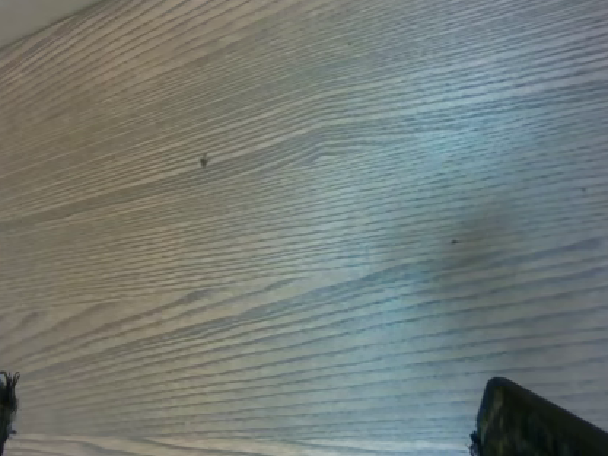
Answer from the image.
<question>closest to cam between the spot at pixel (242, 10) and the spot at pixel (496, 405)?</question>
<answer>That would be the spot at pixel (496, 405).</answer>
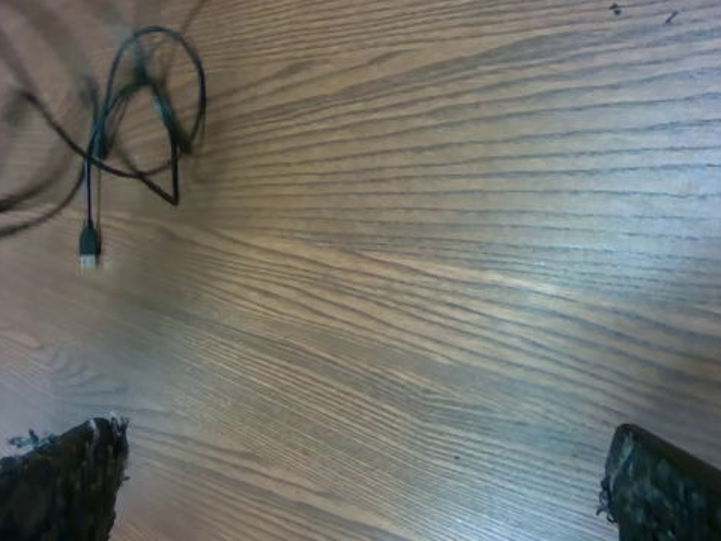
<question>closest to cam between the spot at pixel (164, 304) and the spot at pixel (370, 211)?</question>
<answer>That would be the spot at pixel (370, 211).</answer>
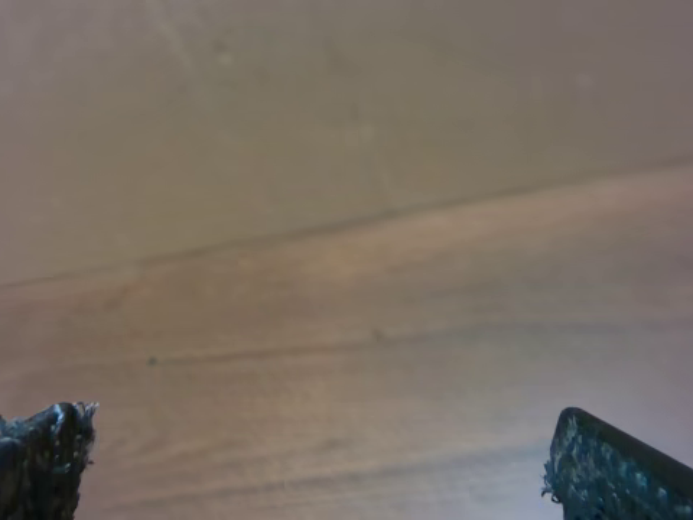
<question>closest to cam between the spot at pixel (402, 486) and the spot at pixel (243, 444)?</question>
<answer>That would be the spot at pixel (402, 486).</answer>
